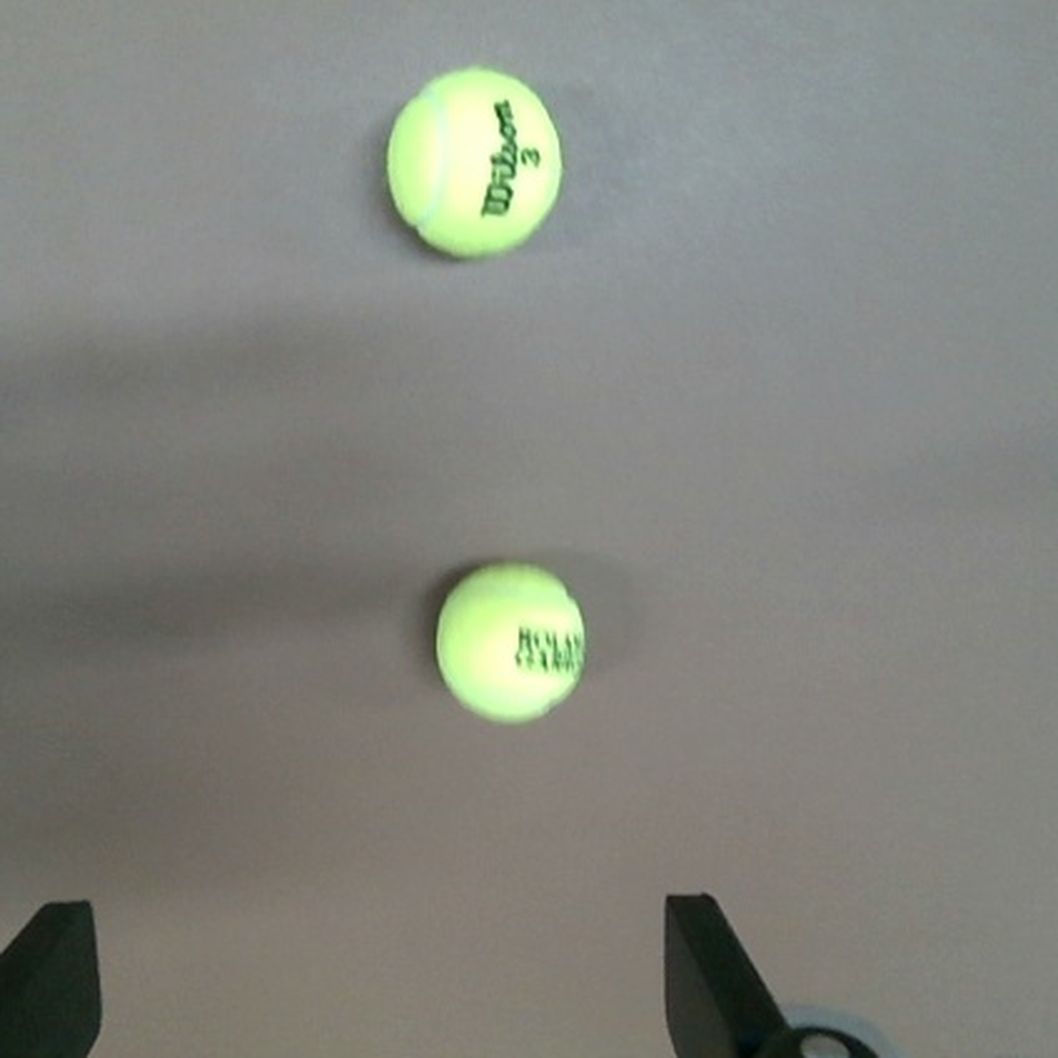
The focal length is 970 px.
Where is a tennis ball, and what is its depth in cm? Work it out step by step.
Position in the image: (475, 148)
Opposite edges: (412, 101), (538, 226)
Size in the image = sqrt((538 - 412)**2 + (226 - 101)**2) = 177 px
Actual size ~ 6.6 cm
Distance from the camera = focal length * actual size / size in the image = 970 * 6.6 / 177 = 36.2 cm
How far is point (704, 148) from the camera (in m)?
0.41
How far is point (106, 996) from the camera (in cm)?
53.8
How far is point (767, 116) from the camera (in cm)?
40.6
